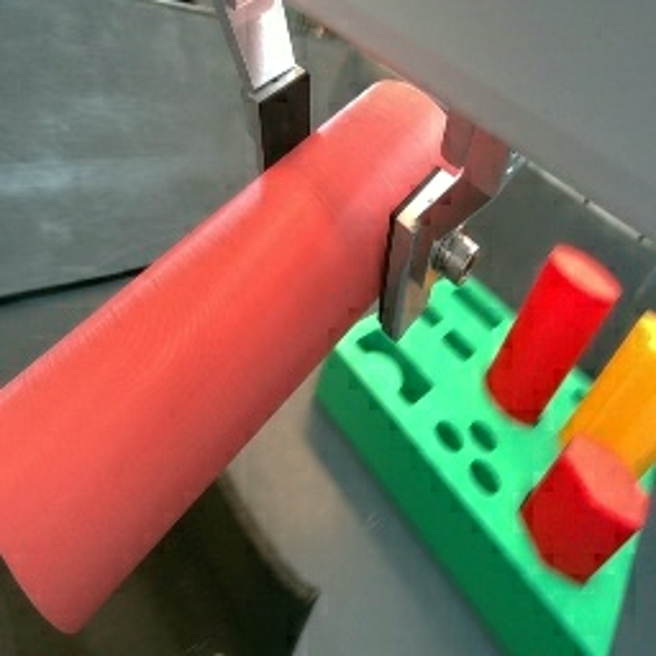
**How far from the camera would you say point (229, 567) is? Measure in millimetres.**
Approx. 221 mm

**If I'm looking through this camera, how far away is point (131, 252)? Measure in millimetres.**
Approx. 375 mm

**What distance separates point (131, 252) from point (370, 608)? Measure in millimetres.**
Approx. 307 mm

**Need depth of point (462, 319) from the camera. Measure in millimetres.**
Approx. 407 mm

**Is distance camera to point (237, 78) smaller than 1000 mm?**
Yep

